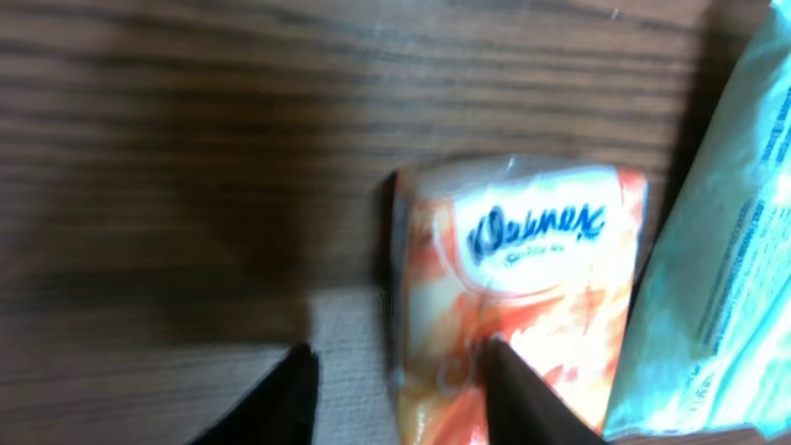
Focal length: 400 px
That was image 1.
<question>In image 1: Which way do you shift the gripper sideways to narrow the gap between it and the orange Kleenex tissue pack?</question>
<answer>right</answer>
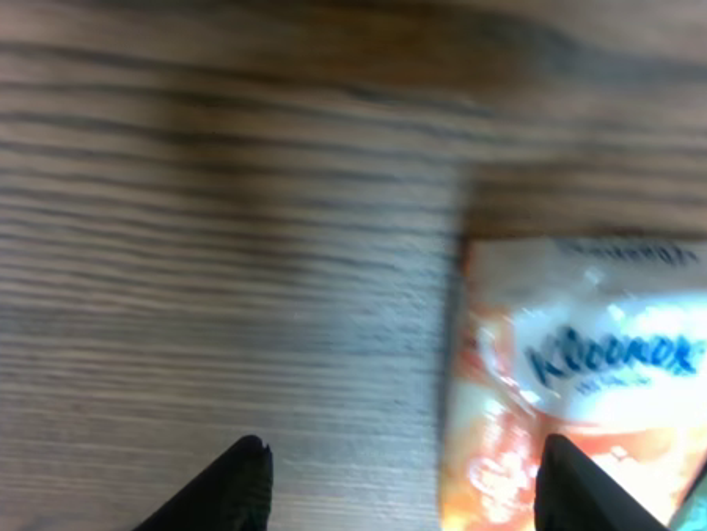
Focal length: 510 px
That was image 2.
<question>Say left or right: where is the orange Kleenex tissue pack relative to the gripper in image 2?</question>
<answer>right</answer>
